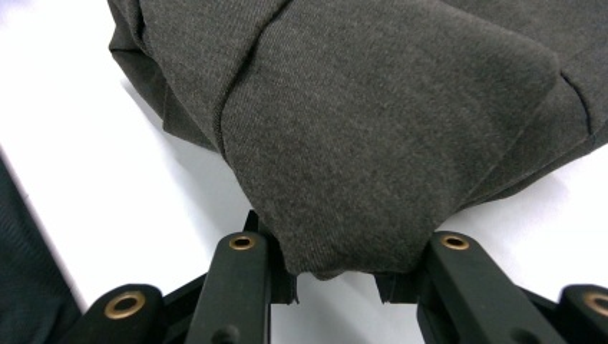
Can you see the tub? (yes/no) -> no
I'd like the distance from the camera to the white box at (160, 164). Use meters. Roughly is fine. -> white box not visible
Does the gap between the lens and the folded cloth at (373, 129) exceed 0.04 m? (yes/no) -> yes
